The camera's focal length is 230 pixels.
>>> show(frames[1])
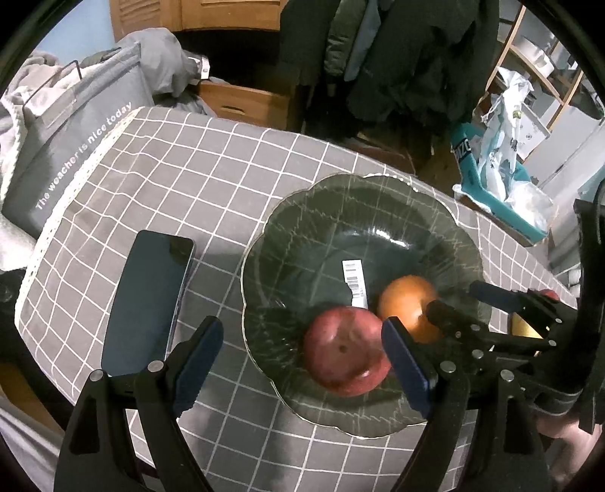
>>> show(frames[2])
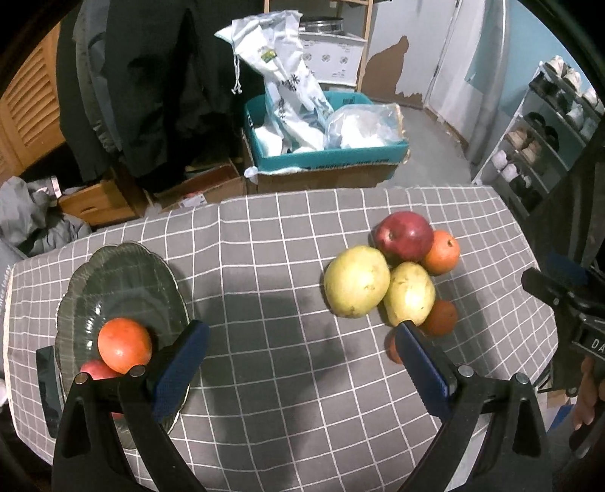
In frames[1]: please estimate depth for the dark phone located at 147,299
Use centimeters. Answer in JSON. {"result_cm": 19}
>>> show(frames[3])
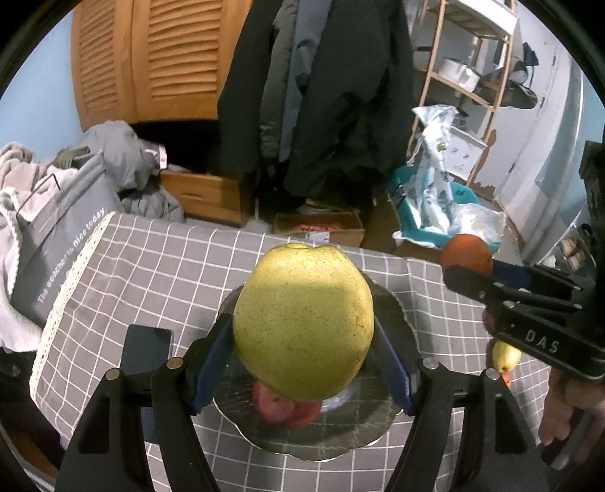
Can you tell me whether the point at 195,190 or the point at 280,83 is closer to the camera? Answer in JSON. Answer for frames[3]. {"result": "point at 280,83"}
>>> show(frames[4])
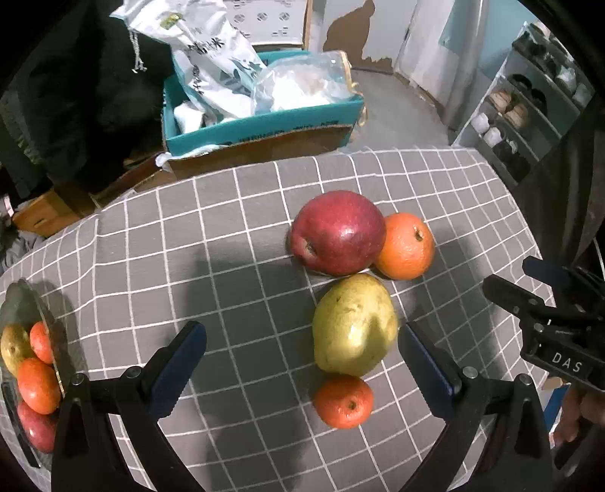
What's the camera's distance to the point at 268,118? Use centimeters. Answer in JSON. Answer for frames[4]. {"result_cm": 31}
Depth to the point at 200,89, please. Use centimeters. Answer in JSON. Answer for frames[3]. {"result_cm": 46}
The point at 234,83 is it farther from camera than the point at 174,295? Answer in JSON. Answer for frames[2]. {"result": true}
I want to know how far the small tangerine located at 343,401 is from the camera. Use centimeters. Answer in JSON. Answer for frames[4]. {"result_cm": 14}
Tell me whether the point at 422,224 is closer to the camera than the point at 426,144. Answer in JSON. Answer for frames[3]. {"result": false}
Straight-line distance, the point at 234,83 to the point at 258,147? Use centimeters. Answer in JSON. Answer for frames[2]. {"result_cm": 17}
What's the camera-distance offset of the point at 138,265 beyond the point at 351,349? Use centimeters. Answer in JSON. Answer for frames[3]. {"result_cm": 22}
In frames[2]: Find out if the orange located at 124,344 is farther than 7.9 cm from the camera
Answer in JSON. {"result": true}
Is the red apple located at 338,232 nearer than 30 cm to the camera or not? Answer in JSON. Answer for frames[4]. {"result": true}
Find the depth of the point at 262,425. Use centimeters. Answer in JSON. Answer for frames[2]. {"result_cm": 18}
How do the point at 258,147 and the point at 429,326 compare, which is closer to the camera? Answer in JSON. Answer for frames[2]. {"result": "point at 429,326"}
